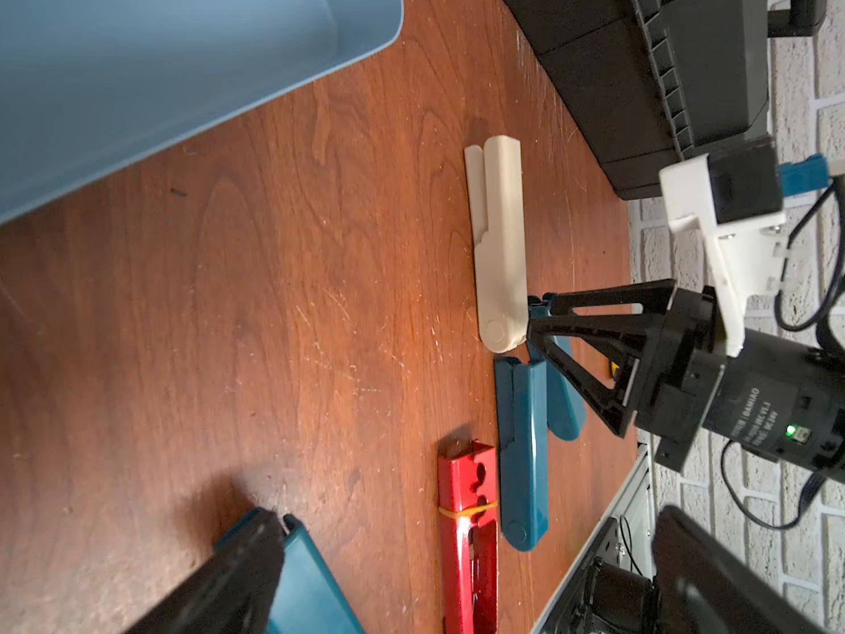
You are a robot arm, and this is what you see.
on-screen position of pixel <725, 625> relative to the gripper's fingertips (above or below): below
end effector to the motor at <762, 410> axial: 7.8 centimetres
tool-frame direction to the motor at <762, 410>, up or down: down
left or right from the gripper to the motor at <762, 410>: right
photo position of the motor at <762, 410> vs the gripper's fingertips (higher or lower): higher
